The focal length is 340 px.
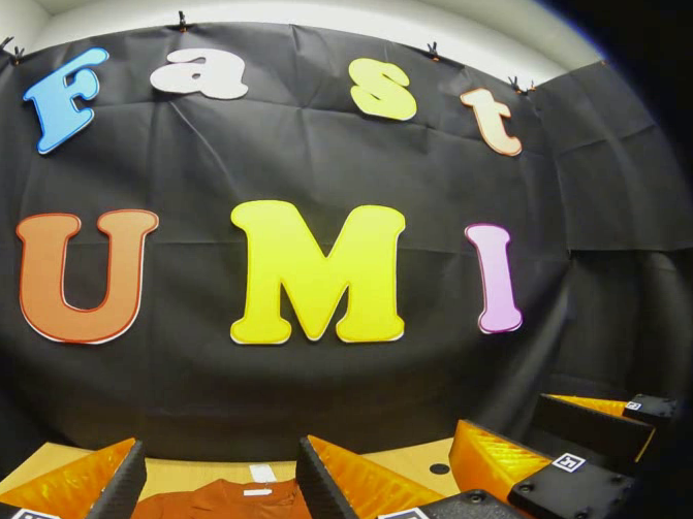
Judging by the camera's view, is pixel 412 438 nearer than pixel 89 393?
No

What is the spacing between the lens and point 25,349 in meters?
0.396

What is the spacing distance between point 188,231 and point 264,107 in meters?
0.382

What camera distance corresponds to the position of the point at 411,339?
68.3 centimetres

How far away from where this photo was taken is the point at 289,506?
1.441 ft

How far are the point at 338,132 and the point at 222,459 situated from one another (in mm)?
874

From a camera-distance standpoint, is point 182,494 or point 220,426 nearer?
point 182,494

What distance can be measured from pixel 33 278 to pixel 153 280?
0.882 ft

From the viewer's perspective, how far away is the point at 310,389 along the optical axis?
0.602 m

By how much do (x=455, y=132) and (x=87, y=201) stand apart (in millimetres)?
932

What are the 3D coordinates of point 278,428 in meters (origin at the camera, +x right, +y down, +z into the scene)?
(-0.118, 0.395, 0.590)

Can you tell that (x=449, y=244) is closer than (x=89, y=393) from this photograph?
No

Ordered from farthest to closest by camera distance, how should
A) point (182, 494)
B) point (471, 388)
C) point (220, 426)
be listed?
point (471, 388) → point (220, 426) → point (182, 494)

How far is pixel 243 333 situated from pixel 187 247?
21.5cm

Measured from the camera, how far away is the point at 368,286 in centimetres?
66.2

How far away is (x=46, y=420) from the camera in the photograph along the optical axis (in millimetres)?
411

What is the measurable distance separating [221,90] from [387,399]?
0.874 meters

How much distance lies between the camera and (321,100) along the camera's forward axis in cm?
74.0

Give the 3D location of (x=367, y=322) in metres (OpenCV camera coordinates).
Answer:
(0.044, 0.138, 0.649)

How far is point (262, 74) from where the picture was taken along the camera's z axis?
705 millimetres

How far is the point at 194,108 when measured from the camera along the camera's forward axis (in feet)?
2.021

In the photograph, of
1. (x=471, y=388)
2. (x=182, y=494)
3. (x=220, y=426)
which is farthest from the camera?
(x=471, y=388)

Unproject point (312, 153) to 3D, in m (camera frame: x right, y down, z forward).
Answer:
(-0.058, -0.263, 0.690)
